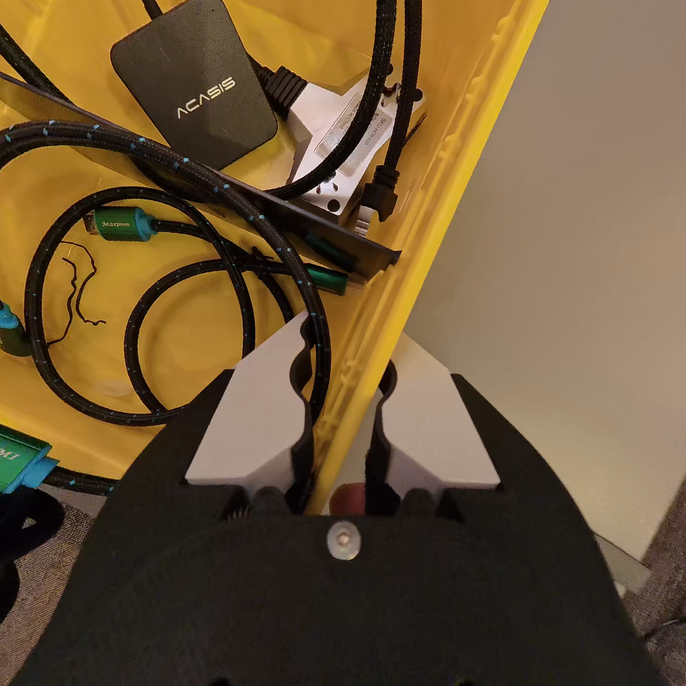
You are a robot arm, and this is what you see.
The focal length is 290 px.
The bin @ (445, 185) and the surface at (410, 235) sit about 20 mm from each other.
The range from the camera to the black switch box @ (193, 81) is 150 mm.
The difference in camera distance, the silver switch @ (309, 108) minus the bin @ (445, 185), is 61 mm.
Seen from the camera, the surface at (535, 288) lies at a depth of 185 mm.
